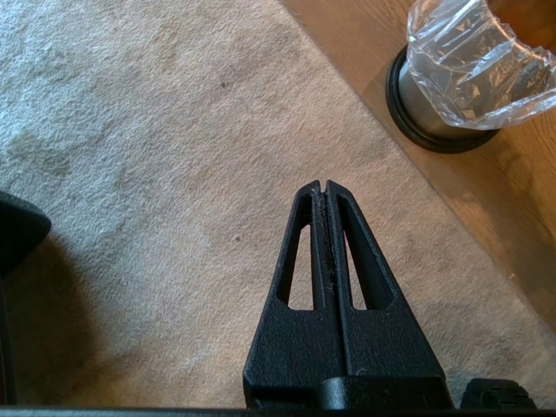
So how far away from us is the spot at column 102, row 112 in this picture? Reply in plain English.
Measured from the camera, the spot at column 102, row 112 is 706 millimeters away.
Checking: how far is the spot at column 130, row 101 from my camera right now? Reply in plain English.
The distance from the camera to the spot at column 130, row 101 is 708 millimeters.
what is distance of the spot at column 48, row 146 to the camera
Reply in plain English.
The distance between the lens and the spot at column 48, row 146 is 699 millimeters.
Okay, how far behind the spot at column 502, row 44 does the spot at column 284, row 37 sit? Reply in plain English.
The difference in camera distance, the spot at column 284, row 37 minus the spot at column 502, row 44, is 336 millimeters.
Distance, the spot at column 277, row 156 to the spot at column 102, row 112? Reply in plain English.
The 3D distance between the spot at column 277, row 156 and the spot at column 102, row 112 comes to 333 millimeters.
what is distance of the spot at column 535, row 150 to the camera
Reply in plain English.
Relative to the camera, the spot at column 535, row 150 sits at a depth of 691 millimeters.
